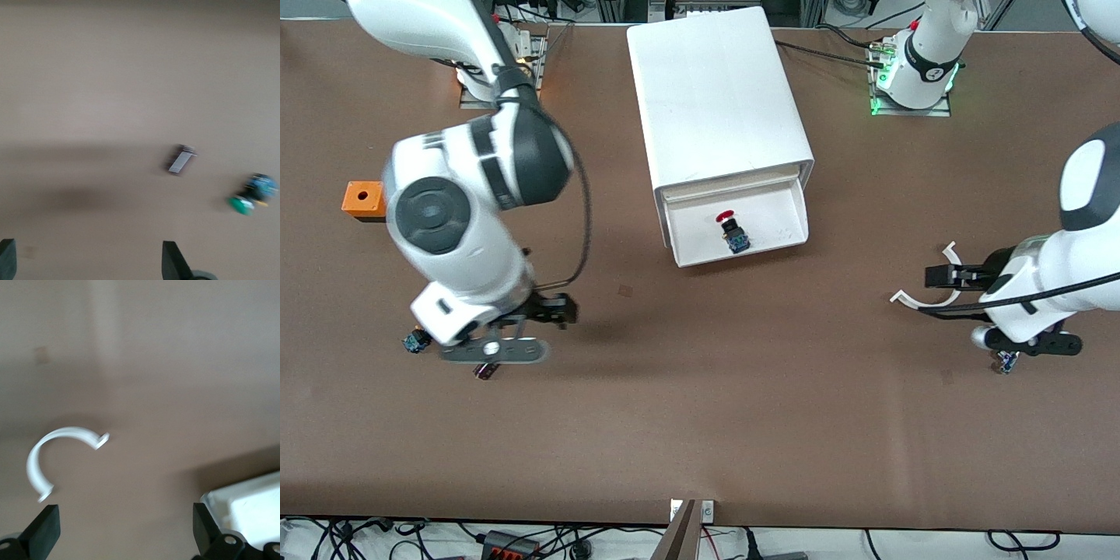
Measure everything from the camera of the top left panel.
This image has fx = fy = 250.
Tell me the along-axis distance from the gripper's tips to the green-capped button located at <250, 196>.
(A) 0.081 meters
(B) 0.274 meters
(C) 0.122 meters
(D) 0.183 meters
B
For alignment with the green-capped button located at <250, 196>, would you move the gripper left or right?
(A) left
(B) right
B
